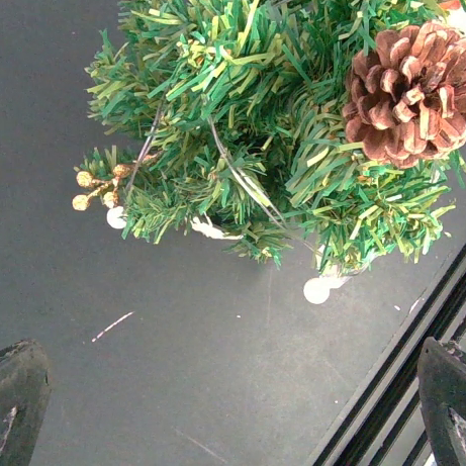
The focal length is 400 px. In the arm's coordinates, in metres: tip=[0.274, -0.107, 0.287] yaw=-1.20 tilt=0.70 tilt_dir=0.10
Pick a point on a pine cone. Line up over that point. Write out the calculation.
Pine cone: at (420, 92)
Going straight down, the gripper lands at: (171, 328)
Gap right in the picture ≈ 0.051 m
Gap up in the picture ≈ 0.073 m
Picture right, in the arm's axes = (cos(yaw), sin(yaw)) = (cos(-1.20), sin(-1.20)) = (0.362, -0.932)
Picture up, in the arm's axes = (-sin(yaw), cos(yaw)) = (0.932, 0.362)
Move = gap right * picture right + gap up * picture up = 0.051 * (0.362, -0.932) + 0.073 * (0.932, 0.362) = (0.086, -0.021) m
New position = tip + move = (0.274, -0.107) + (0.086, -0.021) = (0.360, -0.128) m
Length of the move = sqrt(0.086^2 + (-0.021)^2) = 0.089 m
Lined up already (within 0.02 m)? 0.089 >= 0.02, so no
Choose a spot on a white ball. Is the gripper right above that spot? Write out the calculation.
White ball: at (318, 294)
Going straight down, the gripper lands at: (171, 328)
Gap right in the picture ≈ 0.143 m
Gap up in the picture ≈ 0.032 m
Picture right, in the arm's axes = (cos(yaw), sin(yaw)) = (cos(-1.20), sin(-1.20)) = (0.362, -0.932)
Picture up, in the arm's axes = (-sin(yaw), cos(yaw)) = (0.932, 0.362)
Move = gap right * picture right + gap up * picture up = 0.143 * (0.362, -0.932) + 0.032 * (0.932, 0.362) = (0.082, -0.122) m
New position = tip + move = (0.274, -0.107) + (0.082, -0.122) = (0.356, -0.229) m
Length of the move = sqrt(0.082^2 + (-0.122)^2) = 0.147 m
Lined up (within 0.02 m)? 0.147 >= 0.02, so no
